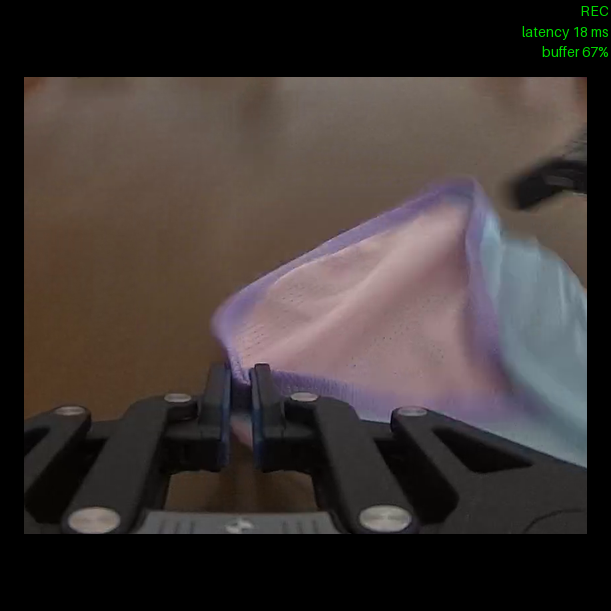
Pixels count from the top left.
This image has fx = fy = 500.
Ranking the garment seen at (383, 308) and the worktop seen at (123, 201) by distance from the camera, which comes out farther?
The worktop
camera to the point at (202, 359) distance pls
20.7 centimeters
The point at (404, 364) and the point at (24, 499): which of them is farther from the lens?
The point at (404, 364)
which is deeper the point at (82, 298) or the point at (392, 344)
The point at (82, 298)
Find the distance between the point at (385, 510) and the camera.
6.6 centimeters
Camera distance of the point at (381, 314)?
19.9 centimeters
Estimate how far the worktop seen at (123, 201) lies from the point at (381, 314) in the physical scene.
17.3 centimeters
